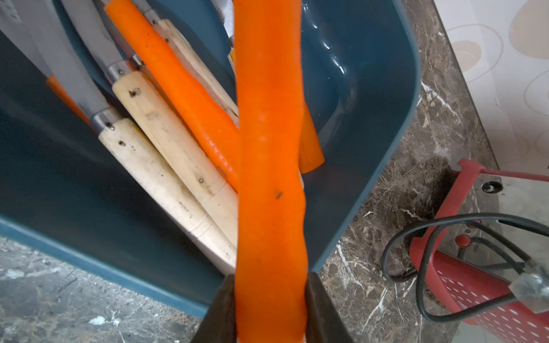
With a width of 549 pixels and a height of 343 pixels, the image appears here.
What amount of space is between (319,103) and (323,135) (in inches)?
1.21

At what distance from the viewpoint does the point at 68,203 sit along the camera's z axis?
107 mm

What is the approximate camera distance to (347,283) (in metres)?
0.281

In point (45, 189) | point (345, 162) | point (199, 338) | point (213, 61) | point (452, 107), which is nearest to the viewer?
point (199, 338)

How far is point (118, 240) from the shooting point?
4.43 inches

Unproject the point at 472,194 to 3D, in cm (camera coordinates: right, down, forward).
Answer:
(28.4, 3.0, 29.9)

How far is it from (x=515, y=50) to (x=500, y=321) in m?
0.355

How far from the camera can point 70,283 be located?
151 mm

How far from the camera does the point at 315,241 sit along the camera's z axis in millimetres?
166

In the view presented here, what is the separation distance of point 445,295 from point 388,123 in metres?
0.323

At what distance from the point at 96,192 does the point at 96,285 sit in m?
0.081

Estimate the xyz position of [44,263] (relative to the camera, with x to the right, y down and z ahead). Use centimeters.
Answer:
(-16.2, 6.1, 14.3)

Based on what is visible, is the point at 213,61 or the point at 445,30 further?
the point at 445,30

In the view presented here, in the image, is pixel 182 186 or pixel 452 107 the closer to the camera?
pixel 182 186

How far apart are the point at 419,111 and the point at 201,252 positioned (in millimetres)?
330

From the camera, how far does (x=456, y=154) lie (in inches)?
13.94

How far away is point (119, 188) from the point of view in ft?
0.467

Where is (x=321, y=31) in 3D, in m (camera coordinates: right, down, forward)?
(0.045, -0.125, 0.196)

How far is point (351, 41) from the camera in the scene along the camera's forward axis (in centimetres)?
19.1

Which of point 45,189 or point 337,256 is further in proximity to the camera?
point 337,256

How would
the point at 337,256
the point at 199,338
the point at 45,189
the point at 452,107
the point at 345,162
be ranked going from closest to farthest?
1. the point at 199,338
2. the point at 45,189
3. the point at 345,162
4. the point at 337,256
5. the point at 452,107

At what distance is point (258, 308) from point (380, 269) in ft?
0.981

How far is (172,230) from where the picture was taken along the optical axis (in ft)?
0.511
